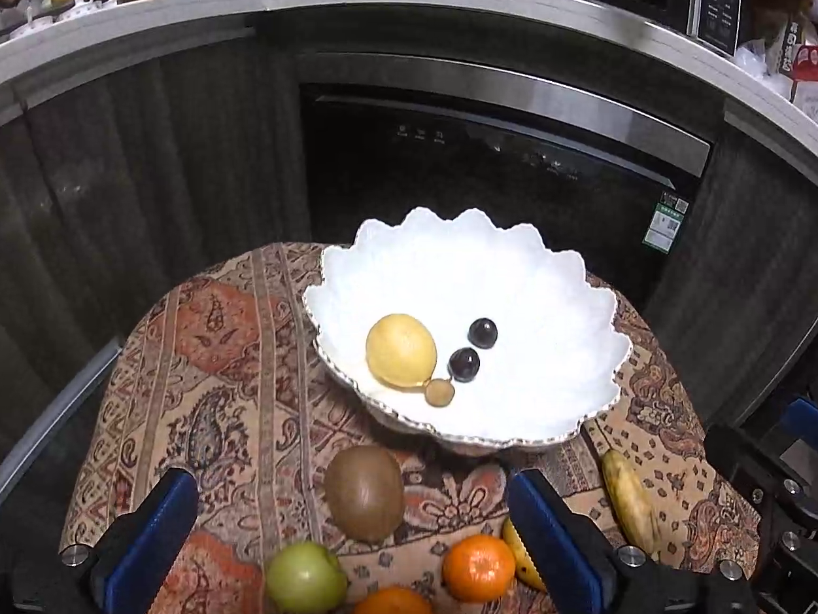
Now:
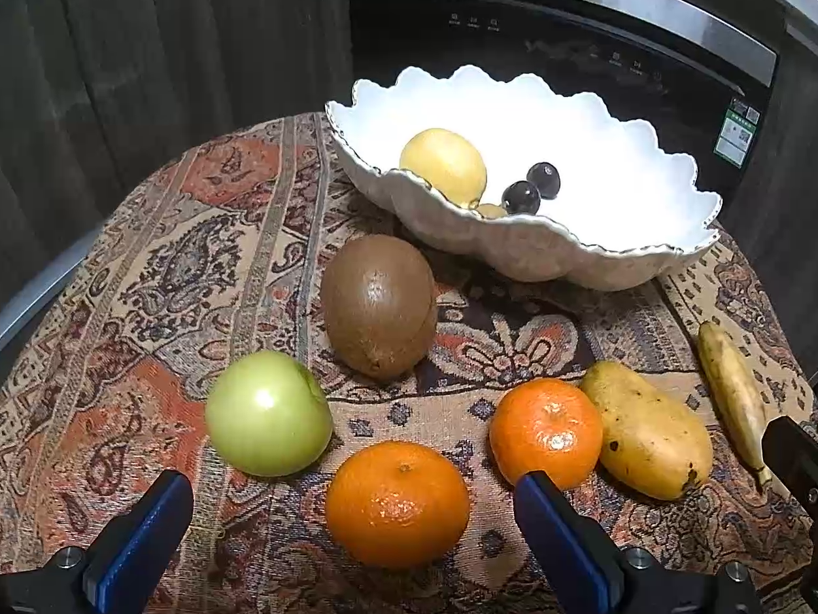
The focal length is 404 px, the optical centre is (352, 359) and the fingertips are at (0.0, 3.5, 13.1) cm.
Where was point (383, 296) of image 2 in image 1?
[370, 499]
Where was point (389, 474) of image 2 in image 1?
[386, 612]
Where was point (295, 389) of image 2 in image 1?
[321, 565]
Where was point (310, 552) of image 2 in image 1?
out of view
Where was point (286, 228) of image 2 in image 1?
[279, 403]
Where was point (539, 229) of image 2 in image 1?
[472, 446]
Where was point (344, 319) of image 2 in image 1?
[345, 513]
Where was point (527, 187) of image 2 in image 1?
[469, 354]
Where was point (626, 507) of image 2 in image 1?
[538, 597]
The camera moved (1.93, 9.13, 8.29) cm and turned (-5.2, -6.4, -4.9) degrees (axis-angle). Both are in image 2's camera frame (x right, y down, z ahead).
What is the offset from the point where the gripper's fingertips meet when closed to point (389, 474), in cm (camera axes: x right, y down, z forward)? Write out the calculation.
In image 1: (386, 612)
Lens distortion: too large to triangulate
Depth ≈ 12.1 cm
Right of the camera = (x - centre x) · depth / focal length = (389 - 352) · 12.1 / 404 = 1.1 cm
Down from the camera = (y - centre y) · depth / focal length = (474 - 359) · 12.1 / 404 = 3.4 cm
From the fingertips = (right, down, depth) - fingertips = (1.1, 3.4, 12.1) - (0.0, 3.5, 13.1) = (1.1, -0.1, -1.0) cm
Between the fingers? yes
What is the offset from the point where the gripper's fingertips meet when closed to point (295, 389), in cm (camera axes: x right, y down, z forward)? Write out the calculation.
In image 1: (321, 565)
Lens distortion: too large to triangulate
Depth ≈ 14.0 cm
Right of the camera = (x - centre x) · depth / focal length = (295 - 352) · 14.0 / 404 = -2.0 cm
Down from the camera = (y - centre y) · depth / focal length = (389 - 359) · 14.0 / 404 = 1.0 cm
From the fingertips = (right, down, depth) - fingertips = (-2.0, 1.0, 14.0) - (0.0, 3.5, 13.1) = (-2.0, -2.5, 0.9) cm
Between the fingers? no
